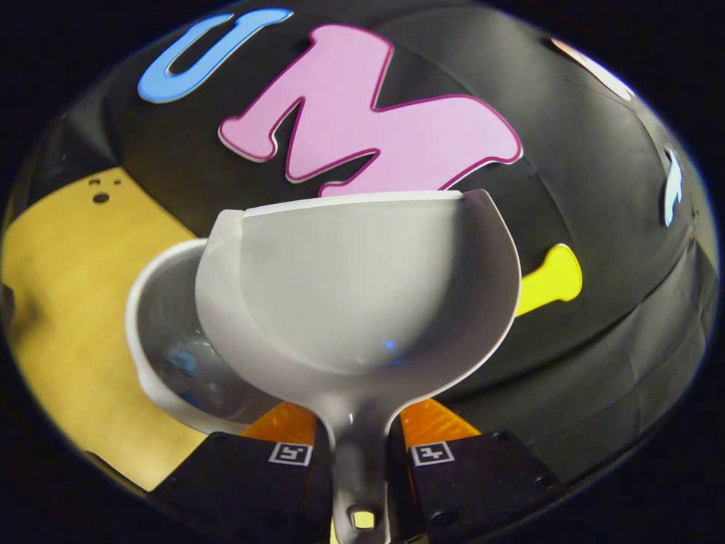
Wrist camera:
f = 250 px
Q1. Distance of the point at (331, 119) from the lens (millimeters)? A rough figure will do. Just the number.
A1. 232

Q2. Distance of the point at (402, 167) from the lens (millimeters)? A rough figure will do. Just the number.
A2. 265

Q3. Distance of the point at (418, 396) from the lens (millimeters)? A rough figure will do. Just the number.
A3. 94

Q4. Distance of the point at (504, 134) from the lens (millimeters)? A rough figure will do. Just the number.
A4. 206

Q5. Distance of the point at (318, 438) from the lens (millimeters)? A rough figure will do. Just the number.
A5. 73

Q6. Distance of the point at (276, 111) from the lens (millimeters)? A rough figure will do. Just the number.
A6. 224

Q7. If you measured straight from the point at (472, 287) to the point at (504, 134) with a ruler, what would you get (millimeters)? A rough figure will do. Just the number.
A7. 231

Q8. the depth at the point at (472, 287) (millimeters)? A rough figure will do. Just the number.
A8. 138

